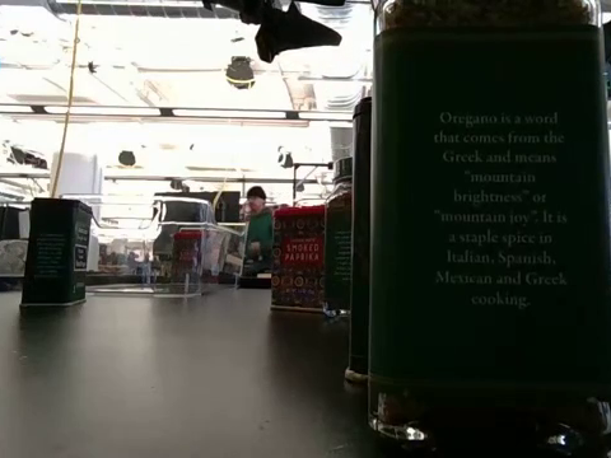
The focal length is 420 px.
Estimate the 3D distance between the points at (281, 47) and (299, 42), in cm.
2.3
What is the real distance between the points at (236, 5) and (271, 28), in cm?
5.1
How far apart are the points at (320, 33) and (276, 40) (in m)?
0.049
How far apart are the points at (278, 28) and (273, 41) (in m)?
0.016
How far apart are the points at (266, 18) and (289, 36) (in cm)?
3.1
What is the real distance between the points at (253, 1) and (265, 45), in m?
0.047
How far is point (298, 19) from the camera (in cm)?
46.7
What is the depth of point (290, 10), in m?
0.470
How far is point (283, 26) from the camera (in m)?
0.466
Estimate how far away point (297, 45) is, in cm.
47.0
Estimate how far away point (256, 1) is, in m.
0.452
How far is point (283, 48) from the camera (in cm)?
47.6
